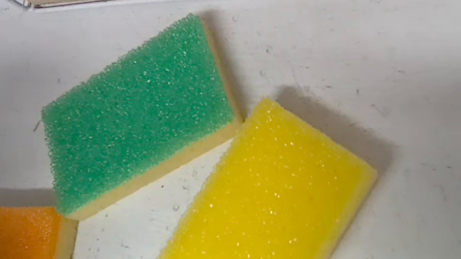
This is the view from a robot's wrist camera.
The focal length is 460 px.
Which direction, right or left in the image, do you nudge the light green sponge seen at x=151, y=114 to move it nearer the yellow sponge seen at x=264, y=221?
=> Right.
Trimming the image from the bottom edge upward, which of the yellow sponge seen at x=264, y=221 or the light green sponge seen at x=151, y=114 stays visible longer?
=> The light green sponge.
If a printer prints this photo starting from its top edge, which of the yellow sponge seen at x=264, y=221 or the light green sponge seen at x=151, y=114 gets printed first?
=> The light green sponge.
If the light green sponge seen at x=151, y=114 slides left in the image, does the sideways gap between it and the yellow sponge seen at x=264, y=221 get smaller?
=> No.
